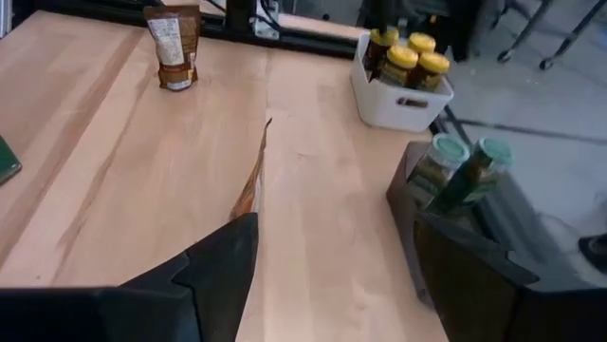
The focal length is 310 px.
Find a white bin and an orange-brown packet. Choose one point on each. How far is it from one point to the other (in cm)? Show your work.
White bin: at (395, 107), depth ≈ 49.8 cm
Orange-brown packet: at (174, 20), depth ≈ 42.0 cm
Gap in the image plane ≈ 34.3 cm
Depth gap = 49.8 - 42.0 = 7.8 cm
Total distance = √(gap in the image plane² + depth gap²) = √(34.3² + 7.8²) = 35.2 cm
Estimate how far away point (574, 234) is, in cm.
172.3
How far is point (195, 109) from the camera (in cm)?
46.4
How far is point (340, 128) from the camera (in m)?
0.508
